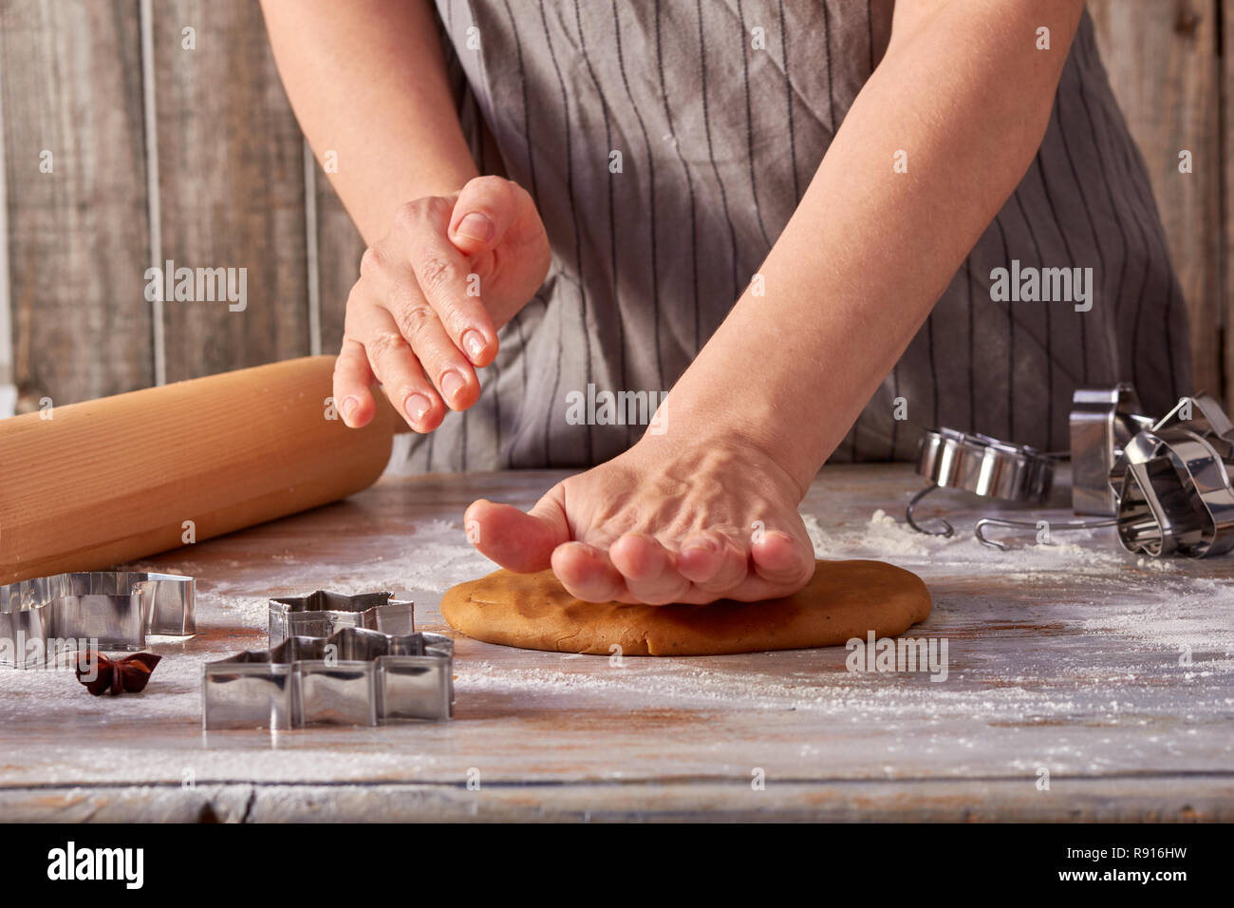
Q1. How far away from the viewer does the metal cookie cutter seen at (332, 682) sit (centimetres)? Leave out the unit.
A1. 55.1

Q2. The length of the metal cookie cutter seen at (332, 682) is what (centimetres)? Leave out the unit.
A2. 7.6

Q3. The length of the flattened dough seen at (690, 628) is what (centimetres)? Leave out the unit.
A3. 16.8

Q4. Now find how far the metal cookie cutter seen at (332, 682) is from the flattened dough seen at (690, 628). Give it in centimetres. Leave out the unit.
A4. 14.0

